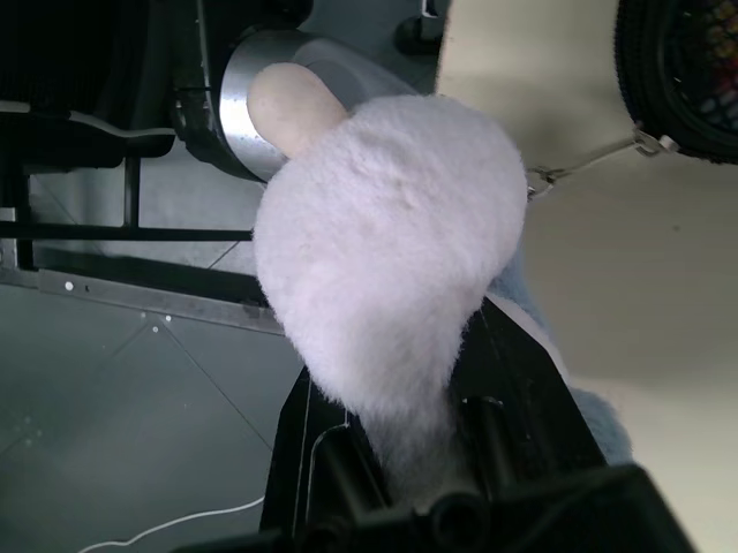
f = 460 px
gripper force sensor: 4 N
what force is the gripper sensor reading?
The gripper force sensor reads 4 N.

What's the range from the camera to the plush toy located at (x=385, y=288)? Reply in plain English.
From the viewpoint of this photo, the plush toy located at (x=385, y=288) is 61 mm away.

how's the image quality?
dim and a bit soft, bright spots on the white fur

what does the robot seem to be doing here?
grasping or lifting a soft toy

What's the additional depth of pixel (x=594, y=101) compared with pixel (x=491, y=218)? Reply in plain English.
The front-to-back separation from pixel (x=491, y=218) back to pixel (x=594, y=101) is 77 mm.

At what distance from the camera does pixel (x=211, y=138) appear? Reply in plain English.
The distance from the camera to pixel (x=211, y=138) is 273 mm.

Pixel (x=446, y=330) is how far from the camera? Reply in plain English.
As far as I can tell, pixel (x=446, y=330) is 65 mm from the camera.

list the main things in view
fluffy white and grey-blue plush, black gripper, round black mesh item, metal clips, pale tabletop, cables

